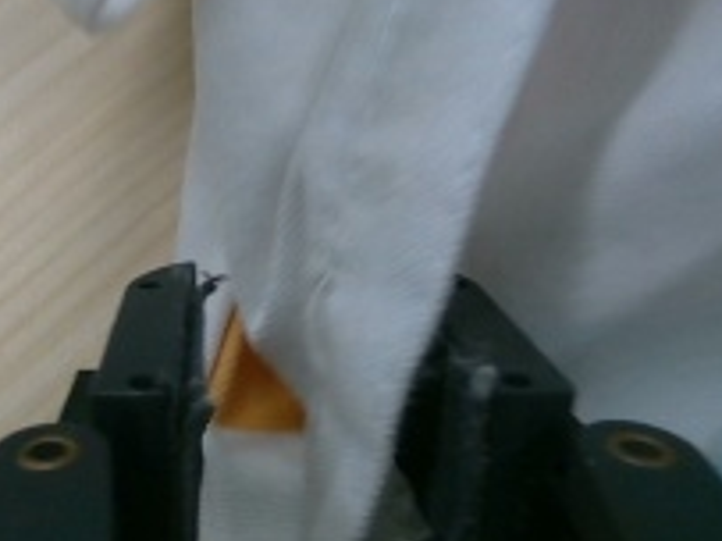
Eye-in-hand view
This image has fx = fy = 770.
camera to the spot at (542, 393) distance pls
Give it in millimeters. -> 77
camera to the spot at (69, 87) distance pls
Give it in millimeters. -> 200
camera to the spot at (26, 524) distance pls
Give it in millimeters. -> 58
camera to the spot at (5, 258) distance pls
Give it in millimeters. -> 171
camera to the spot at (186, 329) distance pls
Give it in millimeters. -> 89
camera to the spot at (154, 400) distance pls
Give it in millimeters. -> 74
